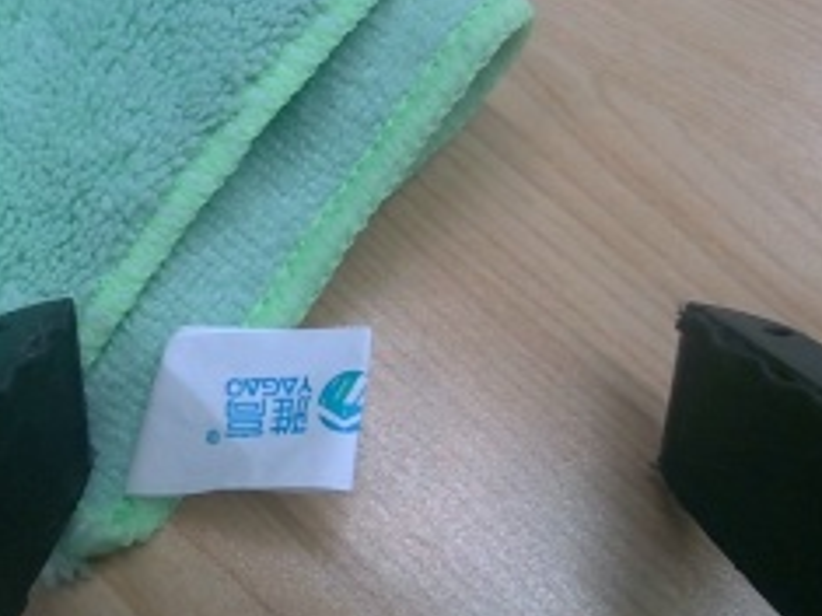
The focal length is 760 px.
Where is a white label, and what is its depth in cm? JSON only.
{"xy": [253, 425], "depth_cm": 8.3}
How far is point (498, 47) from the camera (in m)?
0.11
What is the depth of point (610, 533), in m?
0.10
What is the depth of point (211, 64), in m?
0.10
